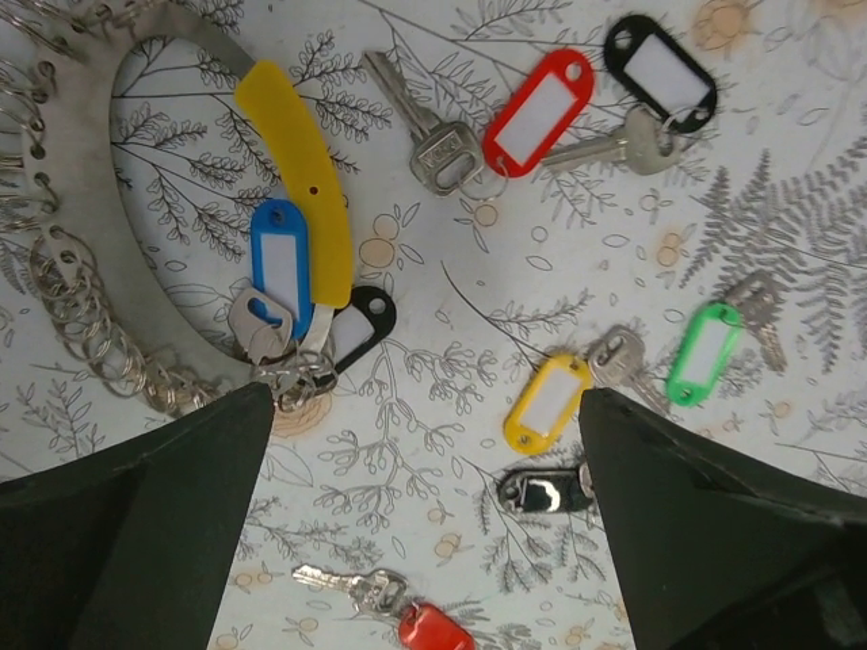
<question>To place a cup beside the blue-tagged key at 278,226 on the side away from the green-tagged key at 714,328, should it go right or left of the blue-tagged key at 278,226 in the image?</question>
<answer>Left</answer>
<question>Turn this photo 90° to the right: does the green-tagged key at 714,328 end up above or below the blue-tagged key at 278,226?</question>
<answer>Below</answer>
